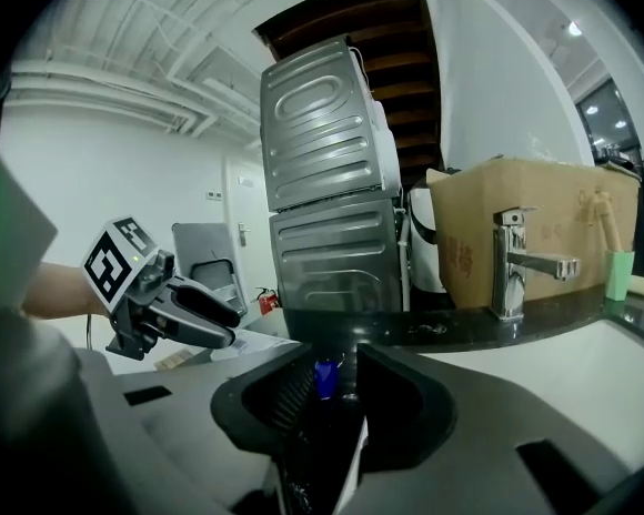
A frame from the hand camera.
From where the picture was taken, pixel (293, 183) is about 24.8 in away.
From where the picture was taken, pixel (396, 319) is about 10.9 in away.
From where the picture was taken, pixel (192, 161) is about 62.7 in away.
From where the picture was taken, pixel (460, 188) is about 13.4 in away.
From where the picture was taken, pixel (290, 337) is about 11.0 in away.
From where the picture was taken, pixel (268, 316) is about 14.8 in away.
